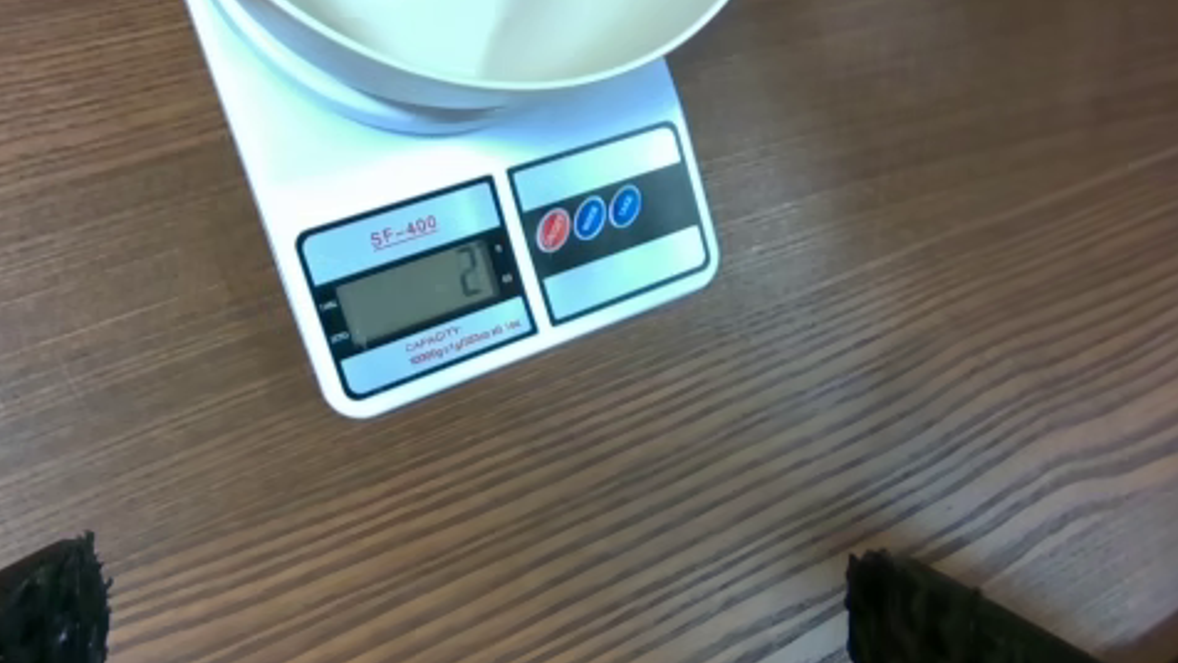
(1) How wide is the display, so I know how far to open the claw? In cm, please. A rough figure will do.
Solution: roughly 2 cm
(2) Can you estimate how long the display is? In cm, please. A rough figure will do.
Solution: I'd put the display at 5 cm.
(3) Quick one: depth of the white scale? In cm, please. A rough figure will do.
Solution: Its depth is about 26 cm.
